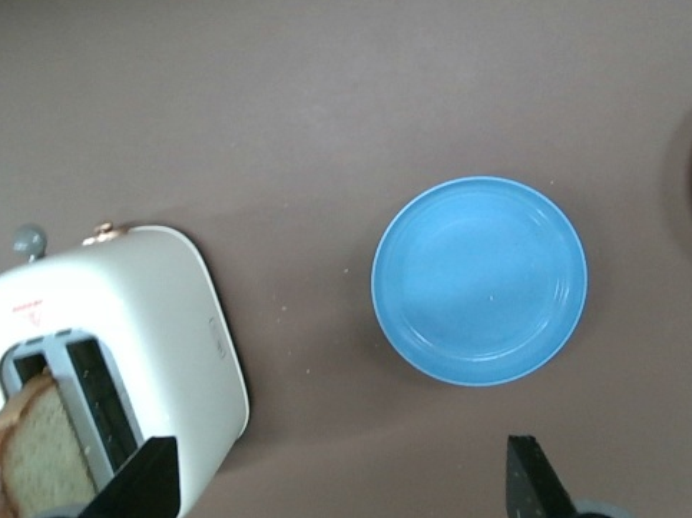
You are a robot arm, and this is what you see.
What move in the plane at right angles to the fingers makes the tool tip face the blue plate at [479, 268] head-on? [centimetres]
10.4cm right and 0.1cm up
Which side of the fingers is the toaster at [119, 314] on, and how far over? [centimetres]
17.3cm left
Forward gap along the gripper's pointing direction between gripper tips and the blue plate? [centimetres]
36.6cm
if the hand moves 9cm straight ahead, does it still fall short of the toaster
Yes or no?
Yes
